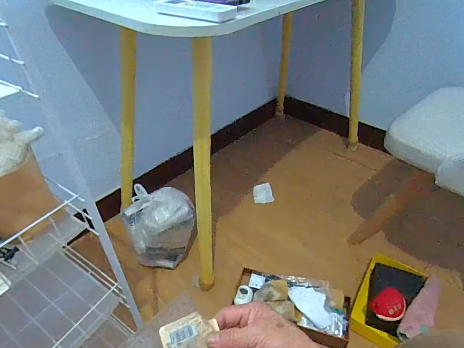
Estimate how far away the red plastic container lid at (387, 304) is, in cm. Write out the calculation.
Opposite edges: (369, 304), (406, 304)
True size ≈ 9.0 cm
Size in pixels = 406 − 369 = 37 px
Focal length ≈ 310 px
Distance = focal length × true size / size in pixels = 310 × 9.0 / 37 = 75.4 cm
